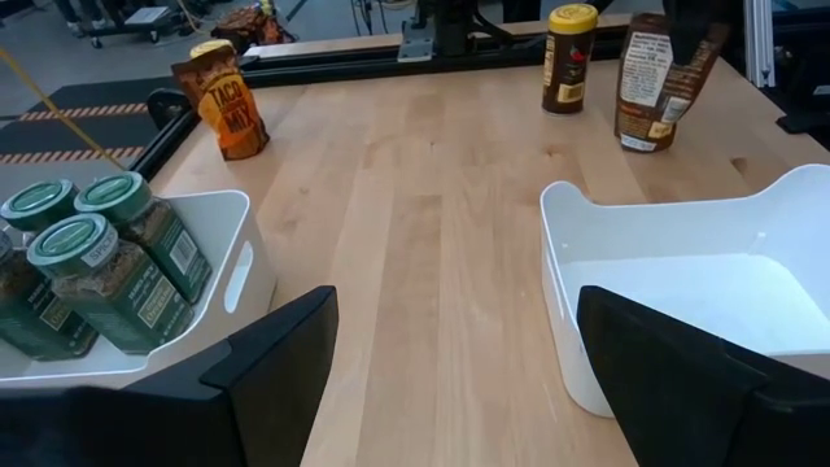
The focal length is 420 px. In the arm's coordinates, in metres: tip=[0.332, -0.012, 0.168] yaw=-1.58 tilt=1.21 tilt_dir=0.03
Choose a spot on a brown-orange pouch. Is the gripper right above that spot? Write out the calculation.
Brown-orange pouch: at (655, 84)
Going straight down, the gripper lands: below the image
Error right in the image ~ 0.200 m
Error up in the image ~ 0.313 m
Image right, in the arm's axes = (cos(yaw), sin(yaw)) = (cos(-1.58), sin(-1.58)) = (-0.009, -1.000)
Image up, in the arm's axes = (-sin(yaw), cos(yaw)) = (1.000, -0.009)
Move = error right * image right + error up * image up = 0.200 * (-0.009, -1.000) + 0.313 * (1.000, -0.009) = (0.311, -0.203) m
Goal = tip + move = (0.332, -0.012) + (0.311, -0.203) = (0.643, -0.215) m
Distance to move = sqrt(0.311**2 + (-0.203)**2) = 0.371 m
Lined up (within 0.02 m)? 0.371 >= 0.02, so no
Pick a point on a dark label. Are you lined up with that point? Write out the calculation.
Dark label: at (568, 59)
Going straight down, the gripper lands: below the image
Error right in the image ~ 0.142 m
Error up in the image ~ 0.394 m
Image right, in the arm's axes = (cos(yaw), sin(yaw)) = (cos(-1.58), sin(-1.58)) = (-0.009, -1.000)
Image up, in the arm's axes = (-sin(yaw), cos(yaw)) = (1.000, -0.009)
Move = error right * image right + error up * image up = 0.142 * (-0.009, -1.000) + 0.394 * (1.000, -0.009) = (0.393, -0.146) m
Goal = tip + move = (0.332, -0.012) + (0.393, -0.146) = (0.725, -0.158) m
Distance to move = sqrt(0.393**2 + (-0.146)**2) = 0.419 m
Lined up (within 0.02 m)? 0.419 >= 0.02, so no
